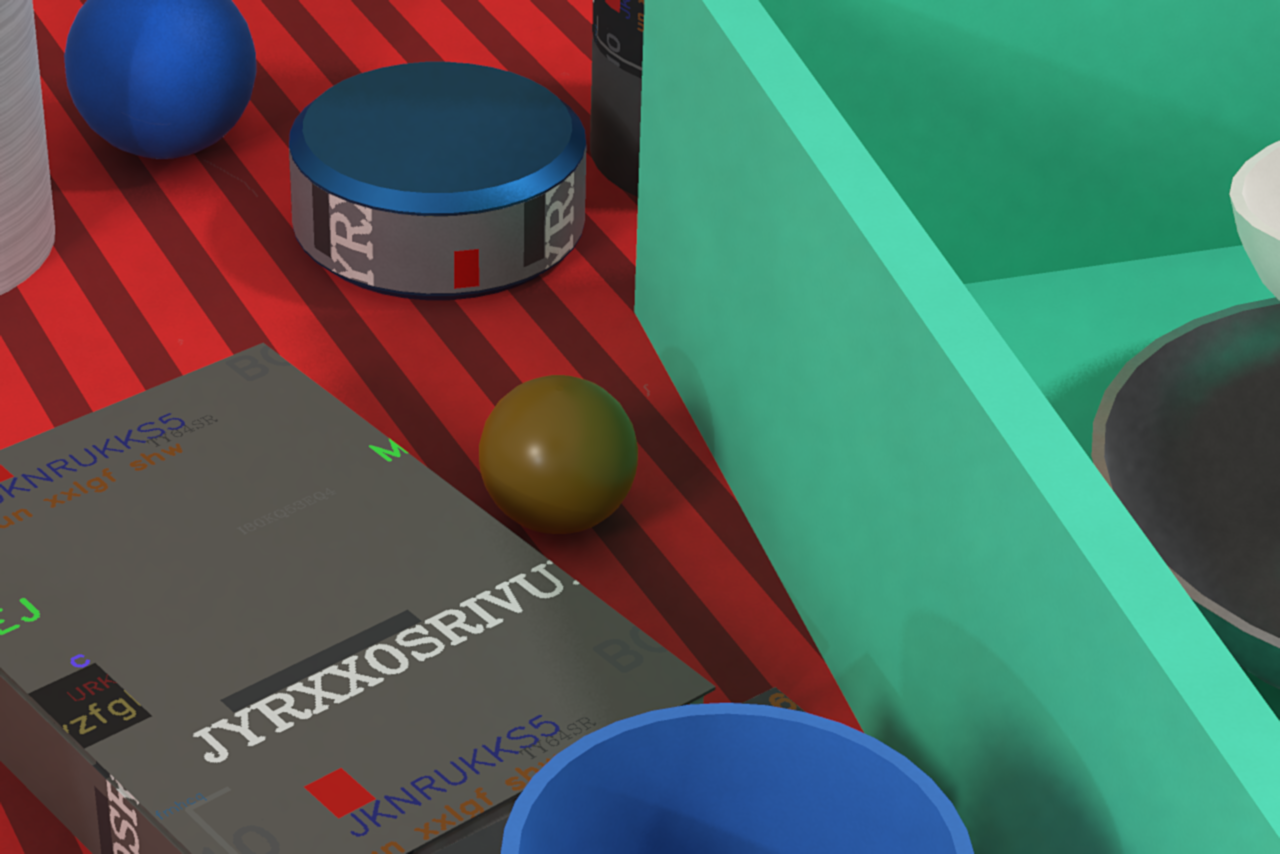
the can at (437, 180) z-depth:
81.3 cm
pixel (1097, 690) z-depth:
54.4 cm
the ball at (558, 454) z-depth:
71.4 cm
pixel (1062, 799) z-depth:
56.8 cm
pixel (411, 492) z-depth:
70.3 cm
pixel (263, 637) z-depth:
65.7 cm
